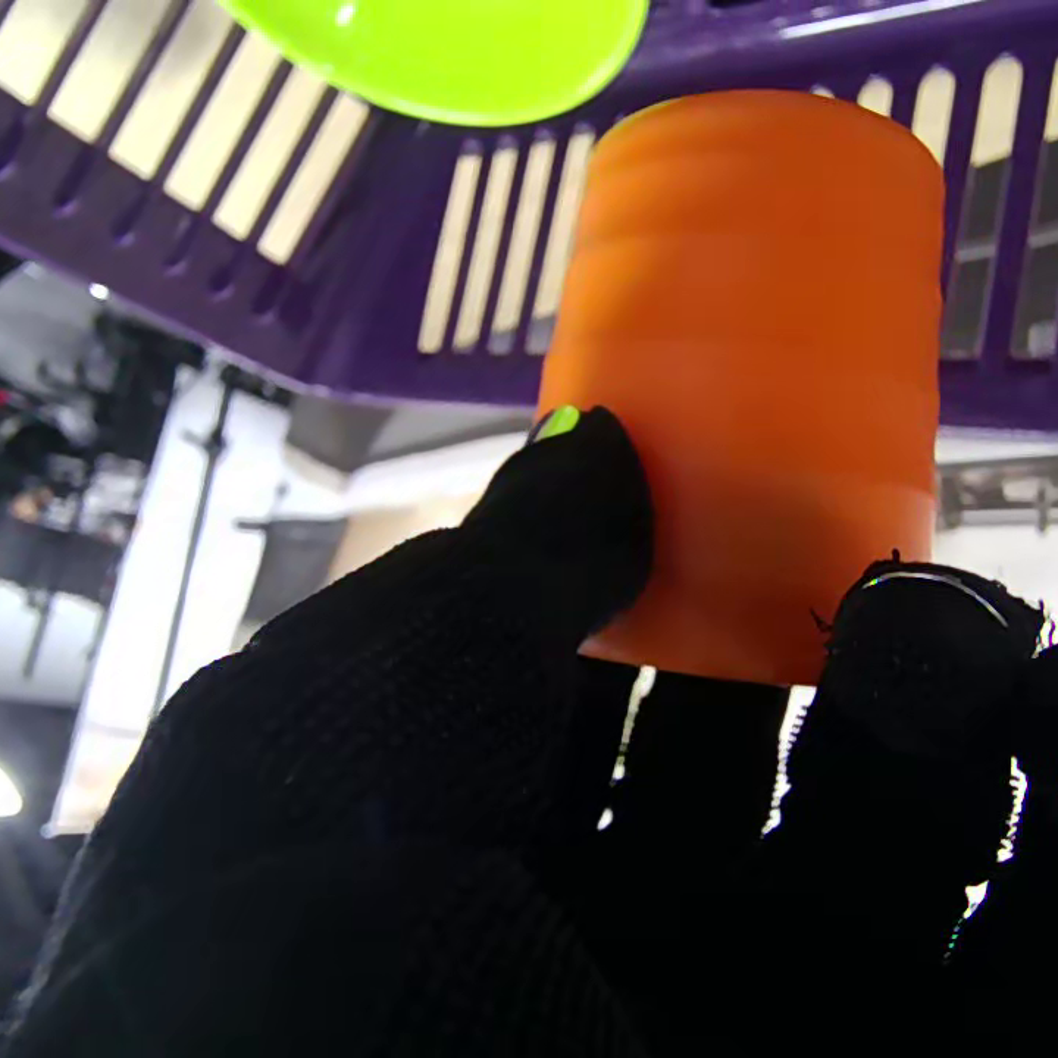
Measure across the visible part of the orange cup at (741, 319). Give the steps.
True span ≈ 9.0 cm
Opposite edges: (731, 679), (748, 92)
Span in pixels = √((748 - 731)² + (679 - 92)²) = 587 px
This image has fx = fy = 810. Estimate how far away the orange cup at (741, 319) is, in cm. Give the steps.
Depth = focal length · true span / span in pixels = 810 · 9.0 / 587 = 12.4 cm
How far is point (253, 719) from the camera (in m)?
0.06
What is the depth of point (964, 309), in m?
0.25
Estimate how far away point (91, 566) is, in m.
3.11
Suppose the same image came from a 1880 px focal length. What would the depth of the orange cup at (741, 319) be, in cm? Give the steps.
Depth = focal length · true span / span in pixels = 1880 · 9.0 / 587 = 28.8 cm
